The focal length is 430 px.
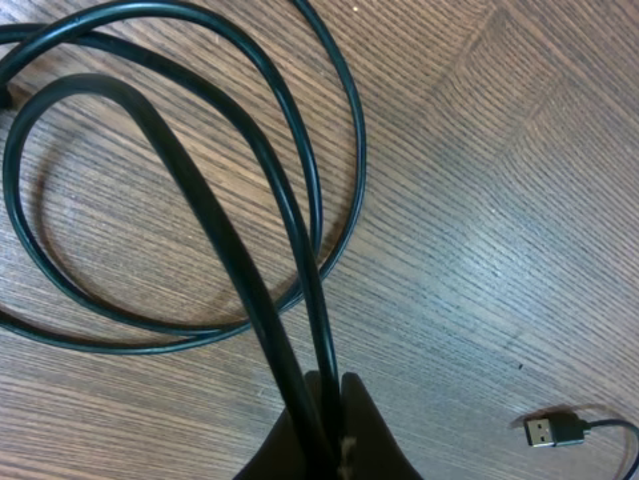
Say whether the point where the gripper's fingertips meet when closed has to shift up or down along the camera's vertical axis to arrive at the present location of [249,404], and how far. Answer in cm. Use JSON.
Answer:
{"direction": "down", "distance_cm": 3.2}

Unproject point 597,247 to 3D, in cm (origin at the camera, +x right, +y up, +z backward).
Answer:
(12.3, -0.3, -18.5)

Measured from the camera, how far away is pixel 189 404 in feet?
0.55

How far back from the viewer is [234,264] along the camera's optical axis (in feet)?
0.21

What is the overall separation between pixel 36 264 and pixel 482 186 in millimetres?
152

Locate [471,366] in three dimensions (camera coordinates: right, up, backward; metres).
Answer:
(0.070, -0.058, -0.194)

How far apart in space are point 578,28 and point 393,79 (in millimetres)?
70

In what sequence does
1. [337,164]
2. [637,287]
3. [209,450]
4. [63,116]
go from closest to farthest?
[63,116]
[337,164]
[209,450]
[637,287]

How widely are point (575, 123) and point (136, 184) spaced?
0.514 feet

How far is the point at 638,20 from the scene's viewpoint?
149mm

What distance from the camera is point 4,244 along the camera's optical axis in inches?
5.12

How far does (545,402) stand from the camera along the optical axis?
21.7cm

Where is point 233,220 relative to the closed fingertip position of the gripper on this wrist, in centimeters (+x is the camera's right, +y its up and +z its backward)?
(-3.1, 4.0, -4.8)

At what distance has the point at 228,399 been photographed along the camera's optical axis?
17.0 centimetres

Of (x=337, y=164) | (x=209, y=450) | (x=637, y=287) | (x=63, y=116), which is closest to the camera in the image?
(x=63, y=116)

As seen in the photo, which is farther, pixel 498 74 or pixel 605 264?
pixel 605 264

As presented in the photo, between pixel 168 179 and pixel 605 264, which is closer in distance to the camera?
pixel 168 179

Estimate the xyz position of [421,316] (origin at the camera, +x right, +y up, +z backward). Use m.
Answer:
(0.042, -0.032, -0.176)

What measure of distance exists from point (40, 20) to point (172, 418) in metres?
0.14

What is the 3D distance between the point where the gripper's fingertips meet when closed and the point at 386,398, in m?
0.10

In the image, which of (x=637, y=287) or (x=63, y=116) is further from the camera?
(x=637, y=287)

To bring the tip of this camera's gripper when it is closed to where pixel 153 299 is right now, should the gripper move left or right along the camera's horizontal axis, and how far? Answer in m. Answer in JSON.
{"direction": "left", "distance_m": 0.058}

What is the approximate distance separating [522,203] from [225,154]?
4.50 inches

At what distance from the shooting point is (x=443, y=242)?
0.17m

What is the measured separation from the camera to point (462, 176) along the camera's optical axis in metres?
0.16

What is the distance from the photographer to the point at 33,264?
13.4 cm

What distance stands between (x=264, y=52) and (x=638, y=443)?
30.6 centimetres
